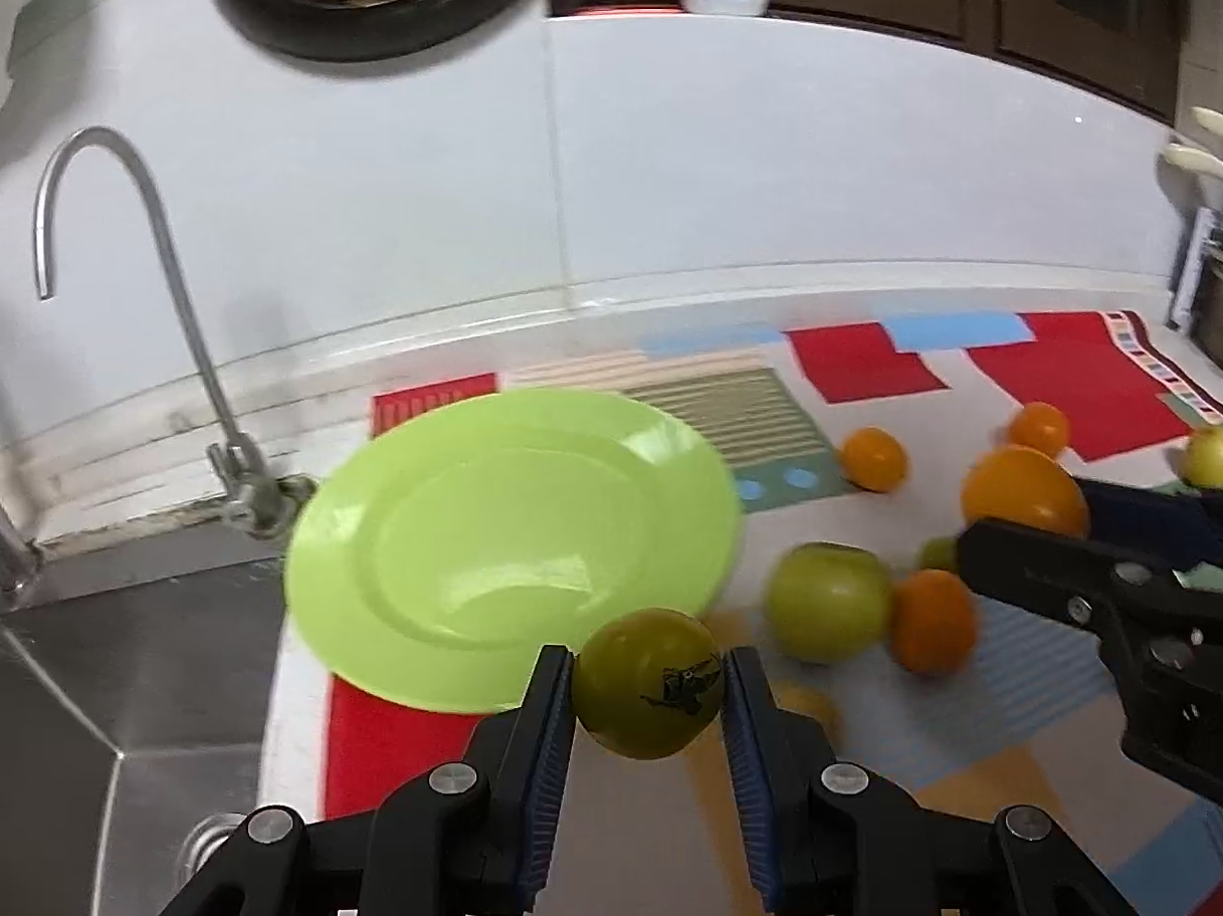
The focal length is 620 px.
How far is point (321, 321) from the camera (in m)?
0.369
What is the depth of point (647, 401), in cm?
38.9
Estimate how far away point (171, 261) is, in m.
0.229
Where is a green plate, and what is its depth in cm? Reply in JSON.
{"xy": [494, 528], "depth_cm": 30.0}
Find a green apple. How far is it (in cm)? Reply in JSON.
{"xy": [830, 597], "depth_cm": 21.2}
